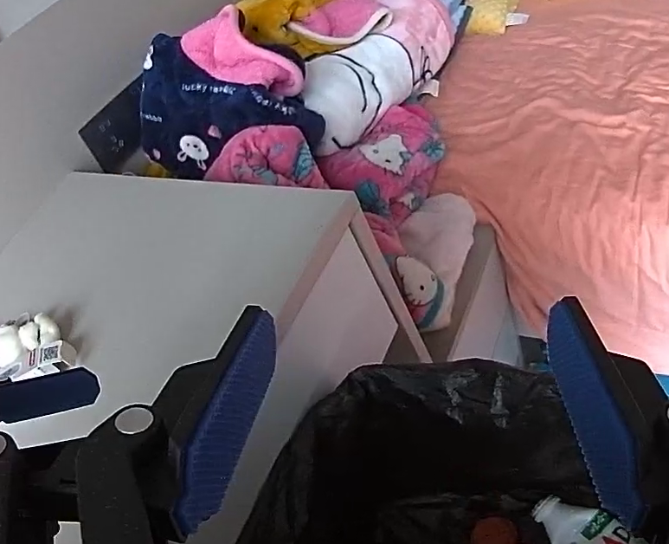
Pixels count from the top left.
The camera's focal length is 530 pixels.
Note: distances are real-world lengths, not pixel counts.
<question>Report the point-to-point distance between pixel 592,8 and pixel 336,450.</question>
<answer>roughly 45.0 in</answer>
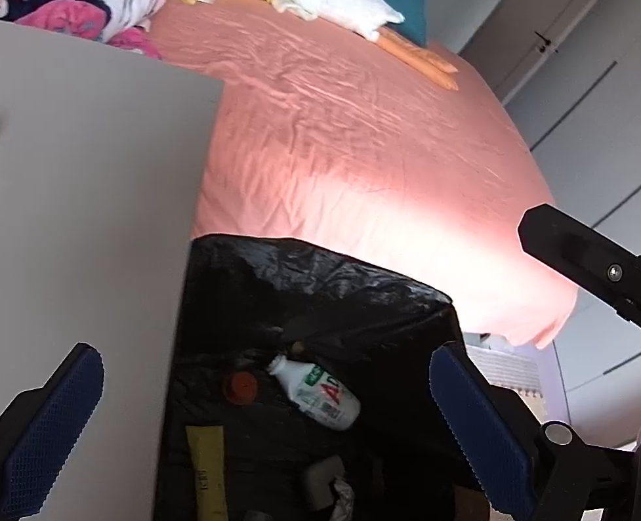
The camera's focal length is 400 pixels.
<question>Report the point-to-point distance between pixel 582,75 and pixel 386,191.</question>
<answer>roughly 82.7 in</answer>
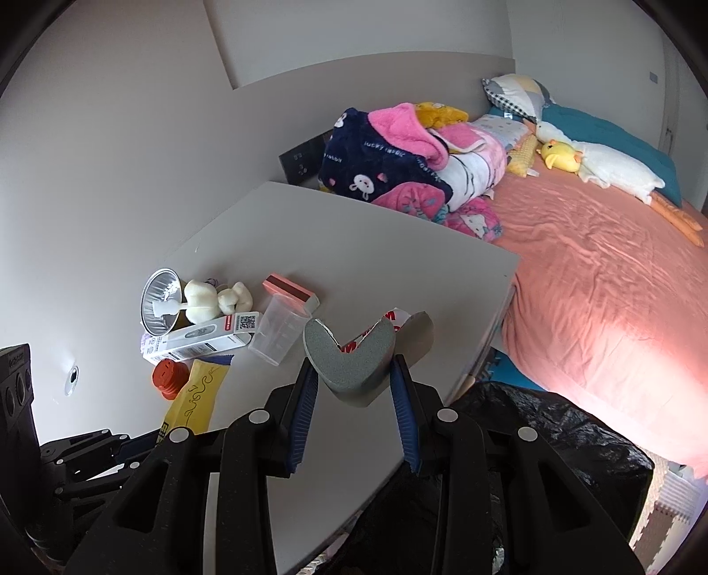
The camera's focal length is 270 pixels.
<question>Report the point-to-point distance between pixel 247,150 and pixel 403,501.</question>
<answer>roughly 24.3 in</answer>
